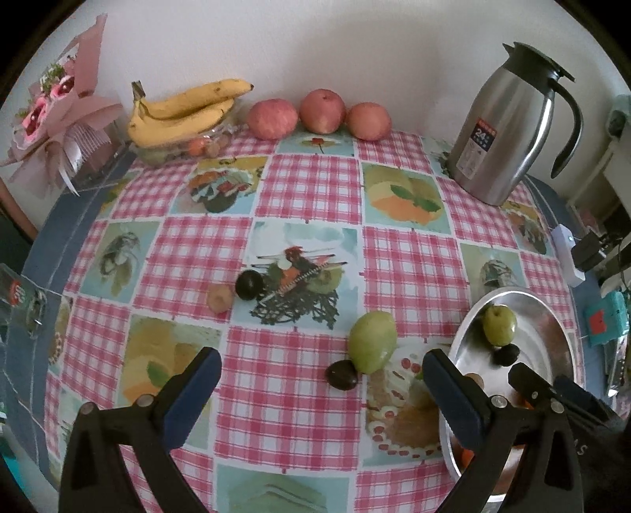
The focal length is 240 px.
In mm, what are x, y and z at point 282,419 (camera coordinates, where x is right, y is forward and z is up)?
(-31, 178, -119)

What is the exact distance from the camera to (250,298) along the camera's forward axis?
0.710 ft

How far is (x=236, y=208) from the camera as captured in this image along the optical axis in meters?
0.273

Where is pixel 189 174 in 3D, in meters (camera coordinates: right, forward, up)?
(-0.194, 0.301, 0.154)

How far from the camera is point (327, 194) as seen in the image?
28.6cm

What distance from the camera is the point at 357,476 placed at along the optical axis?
0.512ft

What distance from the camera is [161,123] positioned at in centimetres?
27.3

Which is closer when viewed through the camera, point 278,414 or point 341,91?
point 278,414

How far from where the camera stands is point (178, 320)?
210mm

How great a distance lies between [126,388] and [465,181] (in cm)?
52.4

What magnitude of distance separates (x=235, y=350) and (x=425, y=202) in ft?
0.946

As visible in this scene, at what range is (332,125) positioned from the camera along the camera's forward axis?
1.104 ft

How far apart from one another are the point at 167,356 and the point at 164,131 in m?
0.317

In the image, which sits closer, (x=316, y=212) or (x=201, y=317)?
(x=201, y=317)

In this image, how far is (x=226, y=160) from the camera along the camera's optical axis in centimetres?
31.7

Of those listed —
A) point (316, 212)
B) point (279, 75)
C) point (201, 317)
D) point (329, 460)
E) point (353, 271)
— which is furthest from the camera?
point (279, 75)

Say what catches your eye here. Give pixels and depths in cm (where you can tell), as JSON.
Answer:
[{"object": "steel jug", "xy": [508, 126]}, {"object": "green mango", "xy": [373, 341], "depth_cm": 17.8}, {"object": "bowl", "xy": [552, 315]}, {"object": "dark plum", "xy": [342, 374], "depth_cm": 18.0}, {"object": "small brown fruit", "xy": [219, 298], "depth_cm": 20.3}, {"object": "pink bouquet", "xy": [51, 115]}]

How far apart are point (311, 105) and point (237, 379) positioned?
38.5 centimetres
